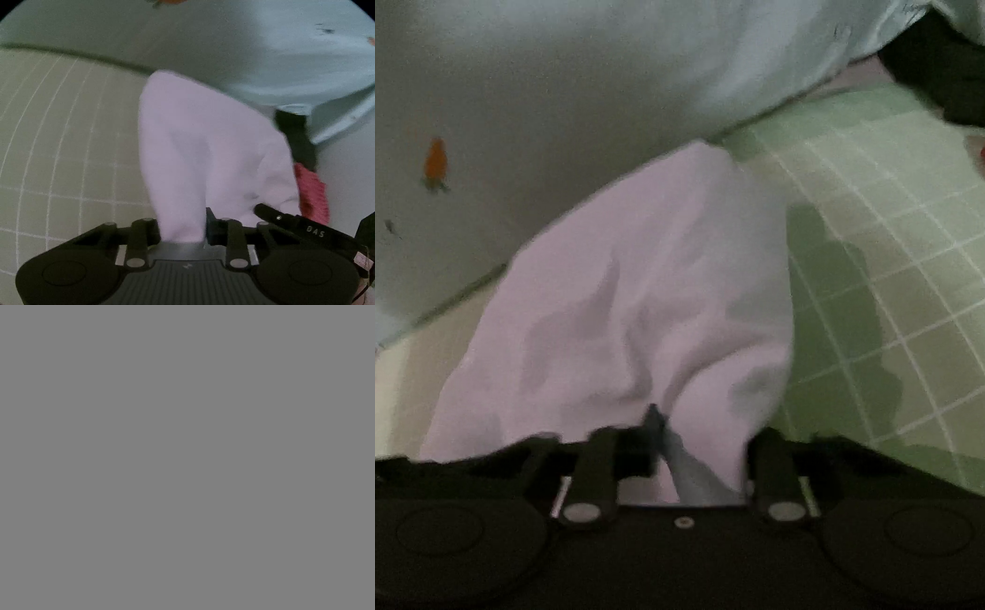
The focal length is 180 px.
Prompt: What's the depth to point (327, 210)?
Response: 0.423 m

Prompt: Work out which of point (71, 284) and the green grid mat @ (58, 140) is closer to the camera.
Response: point (71, 284)

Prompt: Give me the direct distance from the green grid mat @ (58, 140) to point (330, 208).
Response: 0.778 m

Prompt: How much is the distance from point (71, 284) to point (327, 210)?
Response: 0.650 m

